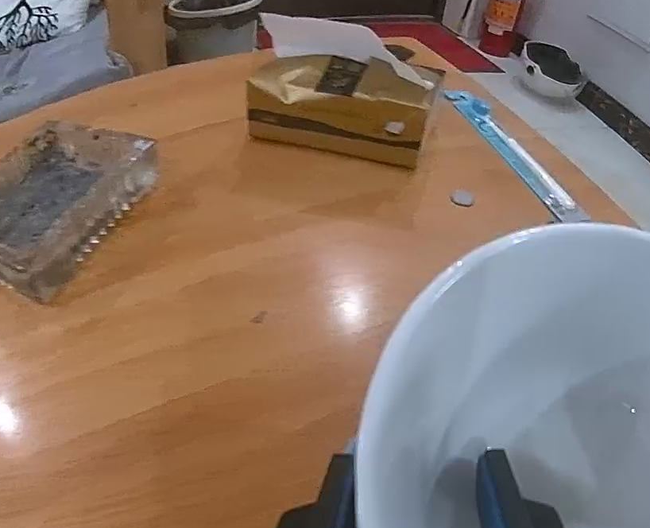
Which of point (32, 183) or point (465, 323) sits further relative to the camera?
point (32, 183)

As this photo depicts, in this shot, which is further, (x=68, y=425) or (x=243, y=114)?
(x=243, y=114)

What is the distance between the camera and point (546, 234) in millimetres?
105

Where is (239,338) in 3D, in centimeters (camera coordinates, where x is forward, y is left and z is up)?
(29.4, 5.3, -4.4)

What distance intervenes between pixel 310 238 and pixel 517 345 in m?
0.25

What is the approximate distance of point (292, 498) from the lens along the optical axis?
8.87 inches

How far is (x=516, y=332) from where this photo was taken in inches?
4.57

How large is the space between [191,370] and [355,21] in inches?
84.19

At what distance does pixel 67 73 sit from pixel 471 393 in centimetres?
107.8

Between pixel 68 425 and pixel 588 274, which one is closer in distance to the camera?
pixel 588 274

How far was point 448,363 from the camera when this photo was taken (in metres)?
0.11

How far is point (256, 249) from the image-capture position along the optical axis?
347 mm

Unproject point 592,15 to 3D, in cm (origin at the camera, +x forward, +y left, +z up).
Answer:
(148.8, -94.8, 100.4)

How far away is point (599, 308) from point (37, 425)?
29.7 centimetres

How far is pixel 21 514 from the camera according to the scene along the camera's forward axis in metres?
0.21

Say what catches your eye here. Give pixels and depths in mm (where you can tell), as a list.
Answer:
- bin (214, 19): 1251 mm
- coin (461, 196): 397 mm
- glass ashtray (50, 207)
- blue strip (512, 155): 445 mm
- fire extinguisher (510, 0): 1715 mm
- bowl (620, 405): 119 mm

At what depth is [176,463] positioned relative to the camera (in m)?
0.24

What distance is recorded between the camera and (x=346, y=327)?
0.30 m
